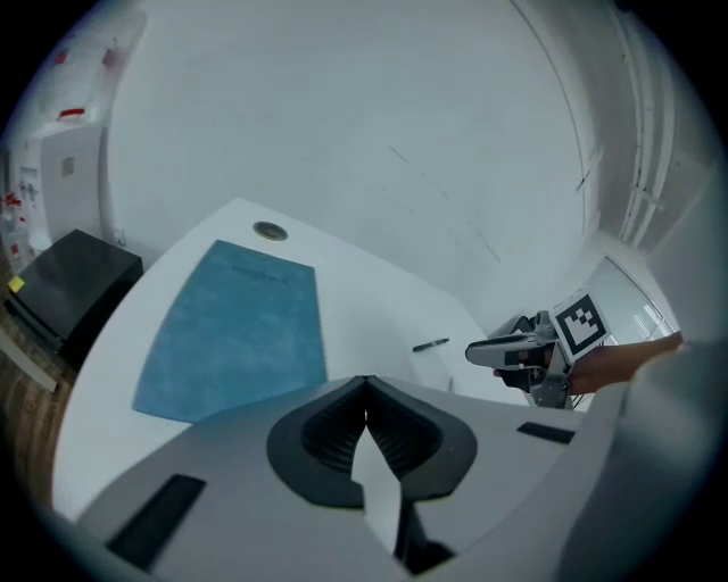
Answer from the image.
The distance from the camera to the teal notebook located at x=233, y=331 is 13cm.
